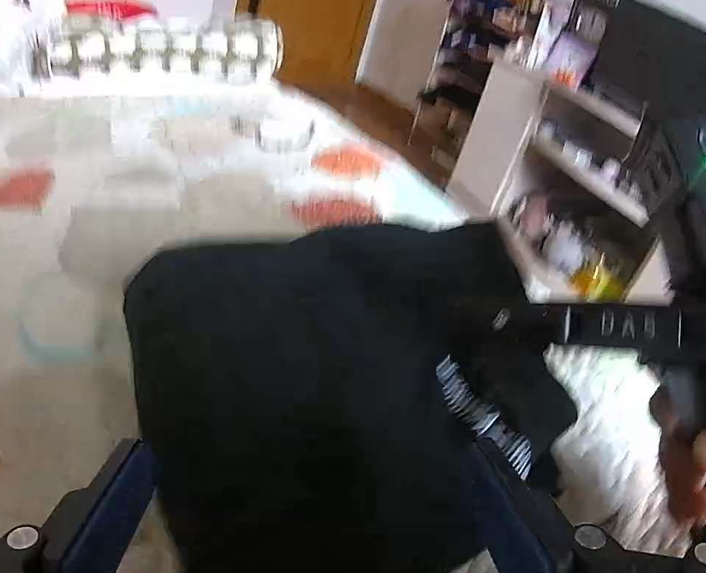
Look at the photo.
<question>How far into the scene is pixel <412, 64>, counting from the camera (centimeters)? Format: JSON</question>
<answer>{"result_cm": 274.6}</answer>
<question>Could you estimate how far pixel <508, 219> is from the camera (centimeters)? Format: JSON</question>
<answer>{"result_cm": 171.7}</answer>
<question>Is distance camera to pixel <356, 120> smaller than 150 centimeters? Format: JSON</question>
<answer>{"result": false}</answer>
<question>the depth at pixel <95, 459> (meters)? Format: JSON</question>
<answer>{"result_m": 0.174}</answer>
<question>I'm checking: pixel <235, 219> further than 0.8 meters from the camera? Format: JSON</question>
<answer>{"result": false}</answer>
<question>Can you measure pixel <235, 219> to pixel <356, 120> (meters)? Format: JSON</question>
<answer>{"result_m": 2.472}</answer>
